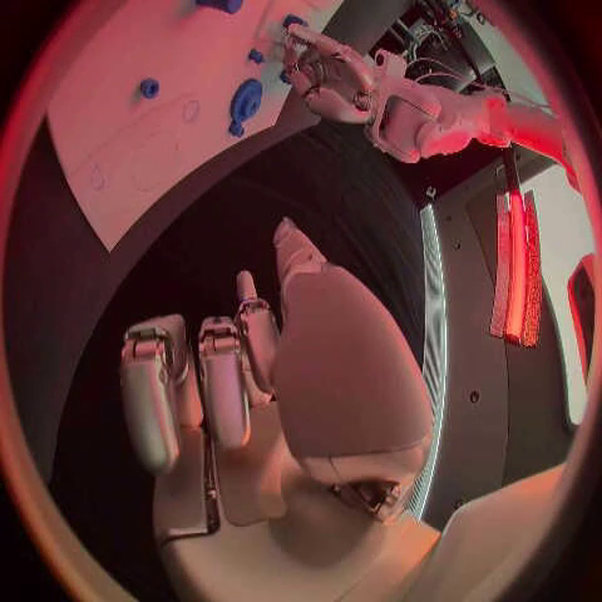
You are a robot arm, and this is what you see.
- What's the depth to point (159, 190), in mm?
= 163
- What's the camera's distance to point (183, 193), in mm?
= 234
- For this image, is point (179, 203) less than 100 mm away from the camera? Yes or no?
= No
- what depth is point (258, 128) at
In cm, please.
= 28.3
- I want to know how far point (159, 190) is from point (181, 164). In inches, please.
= 1.6
